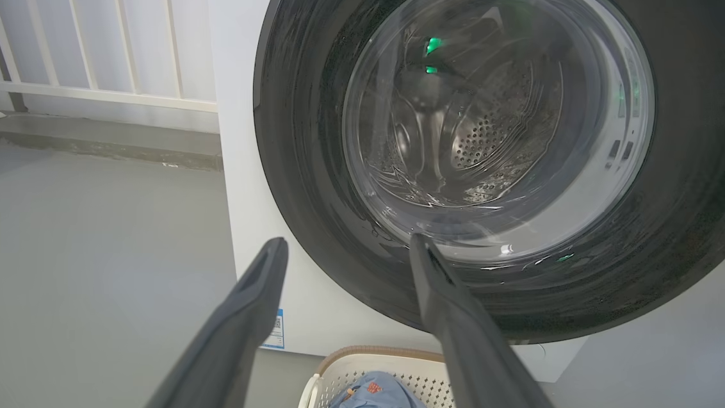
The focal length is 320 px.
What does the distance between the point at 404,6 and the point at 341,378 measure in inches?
18.48

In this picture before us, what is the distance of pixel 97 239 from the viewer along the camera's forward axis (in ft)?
2.485

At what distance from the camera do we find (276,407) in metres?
0.487

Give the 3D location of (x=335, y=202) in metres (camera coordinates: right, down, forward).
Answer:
(-0.033, -0.001, 0.383)

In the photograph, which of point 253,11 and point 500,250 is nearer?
point 253,11

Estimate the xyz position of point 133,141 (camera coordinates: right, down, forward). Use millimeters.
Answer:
(-826, -223, 1110)

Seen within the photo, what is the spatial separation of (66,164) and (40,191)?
0.618 feet

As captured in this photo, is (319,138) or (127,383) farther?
(127,383)

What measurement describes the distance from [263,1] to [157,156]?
3.392 feet

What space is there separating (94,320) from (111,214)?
1.256ft

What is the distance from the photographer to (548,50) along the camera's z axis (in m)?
0.319

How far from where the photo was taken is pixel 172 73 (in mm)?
1050

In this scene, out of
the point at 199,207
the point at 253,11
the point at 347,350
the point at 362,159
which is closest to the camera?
the point at 253,11

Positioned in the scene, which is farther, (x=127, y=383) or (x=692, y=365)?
(x=692, y=365)

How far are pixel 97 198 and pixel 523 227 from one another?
1099 mm

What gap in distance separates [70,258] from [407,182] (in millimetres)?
787

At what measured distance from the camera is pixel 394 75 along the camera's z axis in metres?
0.346

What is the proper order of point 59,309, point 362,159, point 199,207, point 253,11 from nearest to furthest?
1. point 253,11
2. point 362,159
3. point 59,309
4. point 199,207

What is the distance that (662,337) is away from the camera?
0.701 meters

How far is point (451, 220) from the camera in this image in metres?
0.437

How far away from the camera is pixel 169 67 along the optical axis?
1.039m

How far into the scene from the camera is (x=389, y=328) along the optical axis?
508 mm

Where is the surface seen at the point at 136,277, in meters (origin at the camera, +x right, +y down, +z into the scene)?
(-0.486, 0.159, 0.675)
